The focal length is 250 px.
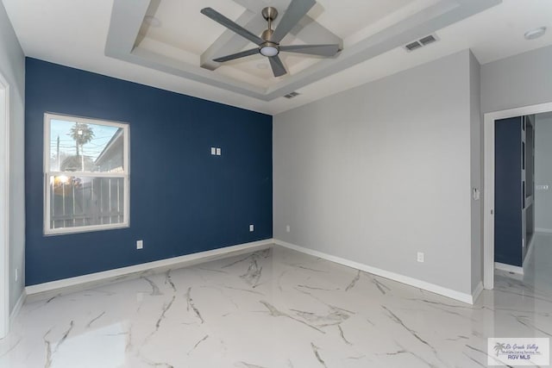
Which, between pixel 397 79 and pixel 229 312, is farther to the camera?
pixel 397 79

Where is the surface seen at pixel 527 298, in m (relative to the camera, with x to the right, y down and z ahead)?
(2.70, 1.23, 2.71)

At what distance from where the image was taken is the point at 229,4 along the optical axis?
8.08 ft

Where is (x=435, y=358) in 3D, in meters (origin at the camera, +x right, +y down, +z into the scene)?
(1.16, 1.27, 1.84)

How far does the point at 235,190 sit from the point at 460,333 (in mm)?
3668

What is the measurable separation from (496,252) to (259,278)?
11.4 ft

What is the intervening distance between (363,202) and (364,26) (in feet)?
7.26

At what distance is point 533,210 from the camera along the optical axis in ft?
19.4

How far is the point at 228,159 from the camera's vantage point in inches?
183

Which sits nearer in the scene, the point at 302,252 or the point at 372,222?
the point at 372,222

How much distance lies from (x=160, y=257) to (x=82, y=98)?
7.84 feet

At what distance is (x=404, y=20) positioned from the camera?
2.37 metres

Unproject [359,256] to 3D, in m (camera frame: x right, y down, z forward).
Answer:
(1.23, 1.07, 3.73)

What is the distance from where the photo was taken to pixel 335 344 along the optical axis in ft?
6.58

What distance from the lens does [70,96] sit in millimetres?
3131

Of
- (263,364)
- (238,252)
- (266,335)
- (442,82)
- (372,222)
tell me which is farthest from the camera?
(238,252)

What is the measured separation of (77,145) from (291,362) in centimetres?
351

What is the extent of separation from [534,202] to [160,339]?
8.49 m

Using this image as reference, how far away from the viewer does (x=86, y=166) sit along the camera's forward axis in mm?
3311

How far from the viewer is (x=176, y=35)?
2957 millimetres

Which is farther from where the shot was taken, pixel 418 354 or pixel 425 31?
pixel 425 31

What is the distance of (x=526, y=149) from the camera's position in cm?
439

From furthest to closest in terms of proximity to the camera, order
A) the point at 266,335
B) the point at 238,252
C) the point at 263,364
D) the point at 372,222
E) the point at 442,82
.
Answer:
1. the point at 238,252
2. the point at 372,222
3. the point at 442,82
4. the point at 266,335
5. the point at 263,364
